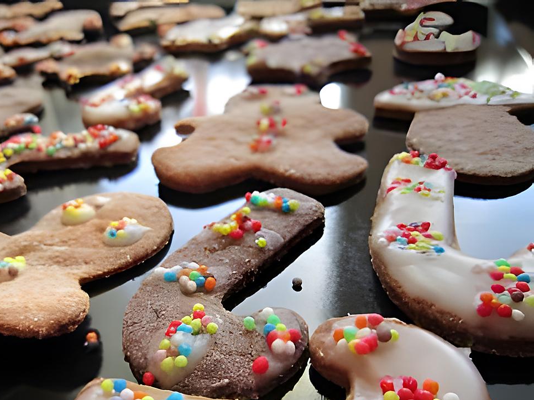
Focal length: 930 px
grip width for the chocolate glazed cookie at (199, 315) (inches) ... 1.7
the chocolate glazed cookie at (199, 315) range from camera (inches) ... 6.6
